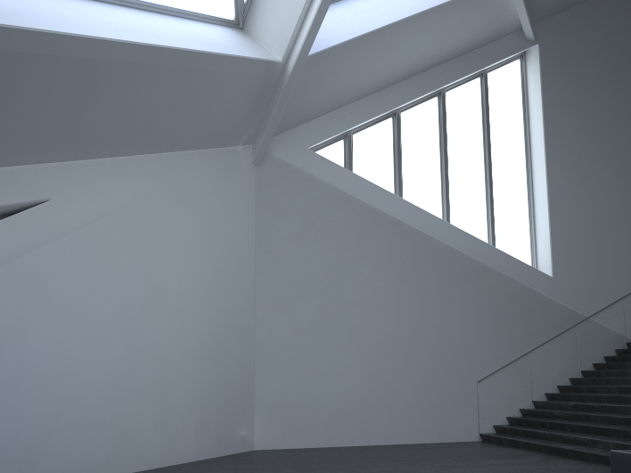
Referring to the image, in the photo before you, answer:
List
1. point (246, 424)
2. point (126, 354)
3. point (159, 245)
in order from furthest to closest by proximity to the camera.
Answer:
point (246, 424) → point (159, 245) → point (126, 354)

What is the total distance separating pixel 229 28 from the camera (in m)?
14.0

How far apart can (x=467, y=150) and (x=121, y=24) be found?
10.8 meters

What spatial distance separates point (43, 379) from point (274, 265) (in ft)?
22.1

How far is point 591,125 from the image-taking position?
20313 mm

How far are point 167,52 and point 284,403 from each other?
746 centimetres

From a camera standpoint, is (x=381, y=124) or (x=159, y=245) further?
(x=381, y=124)

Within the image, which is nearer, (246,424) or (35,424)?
(35,424)

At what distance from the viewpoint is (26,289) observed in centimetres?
949

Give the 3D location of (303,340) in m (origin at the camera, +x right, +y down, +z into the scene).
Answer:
(-0.24, 2.08, 15.77)

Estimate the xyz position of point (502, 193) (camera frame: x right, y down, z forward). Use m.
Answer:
(4.54, -1.04, 19.45)

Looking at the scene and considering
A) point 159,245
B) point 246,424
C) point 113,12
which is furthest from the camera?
point 246,424

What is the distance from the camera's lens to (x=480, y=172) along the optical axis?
63.2 feet

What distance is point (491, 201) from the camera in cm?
1912

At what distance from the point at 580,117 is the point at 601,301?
465cm

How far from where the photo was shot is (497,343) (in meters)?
17.9

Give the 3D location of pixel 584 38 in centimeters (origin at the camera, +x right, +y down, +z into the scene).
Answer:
(691, -509, 2072)

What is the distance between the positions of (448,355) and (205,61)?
28.6 feet

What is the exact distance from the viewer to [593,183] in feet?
65.6

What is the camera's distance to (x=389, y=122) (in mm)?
18314

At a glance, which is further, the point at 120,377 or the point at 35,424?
the point at 120,377

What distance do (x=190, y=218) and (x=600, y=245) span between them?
11.2m

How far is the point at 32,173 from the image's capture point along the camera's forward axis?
10.1m
